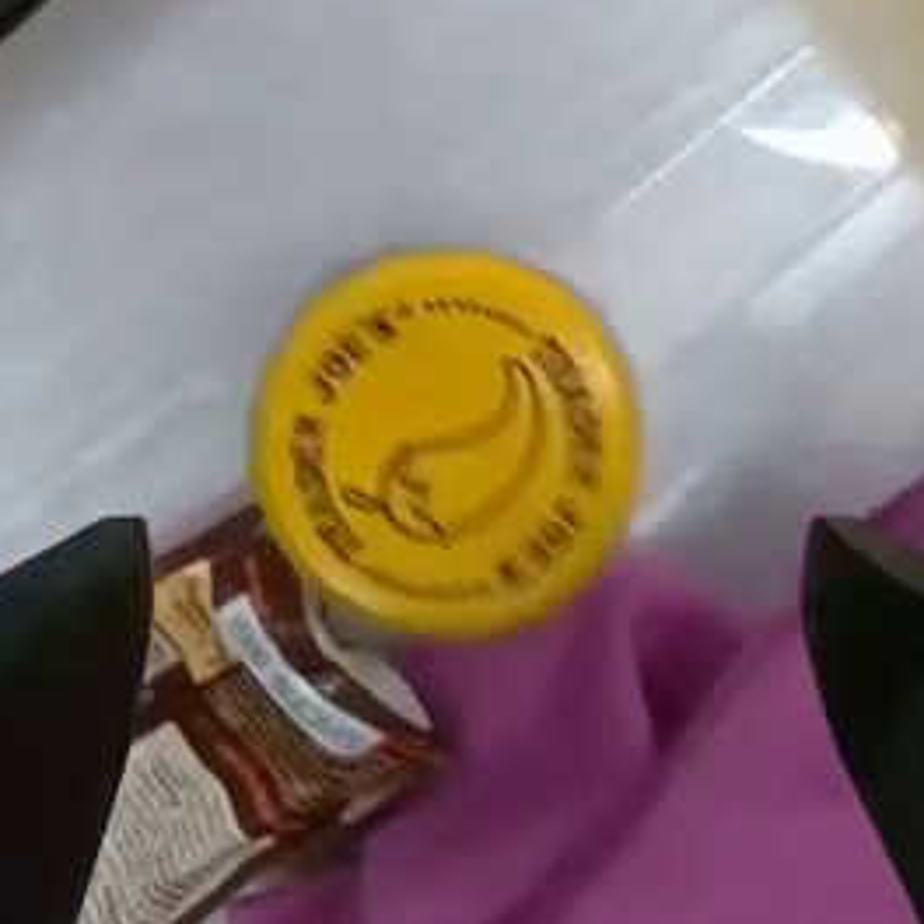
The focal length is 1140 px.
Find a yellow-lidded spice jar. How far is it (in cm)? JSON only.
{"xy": [449, 439], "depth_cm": 23.1}
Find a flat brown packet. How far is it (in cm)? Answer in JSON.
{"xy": [257, 754], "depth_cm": 23.7}
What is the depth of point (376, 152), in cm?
24.4
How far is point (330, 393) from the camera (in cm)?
23.4
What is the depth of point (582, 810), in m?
0.214
